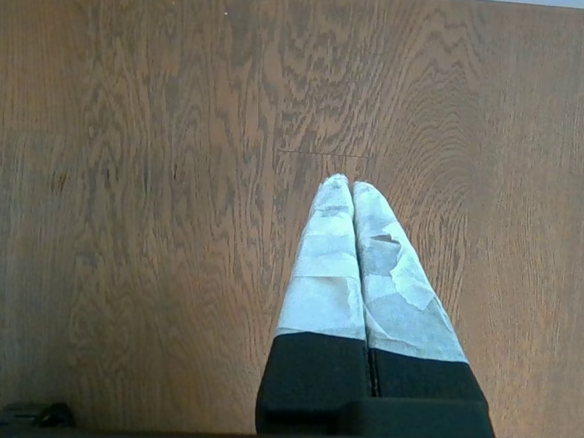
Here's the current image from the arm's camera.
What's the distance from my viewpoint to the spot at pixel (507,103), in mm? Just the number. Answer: 557
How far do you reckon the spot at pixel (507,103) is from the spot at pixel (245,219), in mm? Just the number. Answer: 382
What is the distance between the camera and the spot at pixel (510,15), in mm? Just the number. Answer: 549
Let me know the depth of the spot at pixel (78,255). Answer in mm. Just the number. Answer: 588
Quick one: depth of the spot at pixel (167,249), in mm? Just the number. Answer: 583
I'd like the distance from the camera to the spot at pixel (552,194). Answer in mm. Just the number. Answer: 564
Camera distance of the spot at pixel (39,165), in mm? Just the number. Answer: 583
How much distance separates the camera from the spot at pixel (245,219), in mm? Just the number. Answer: 578
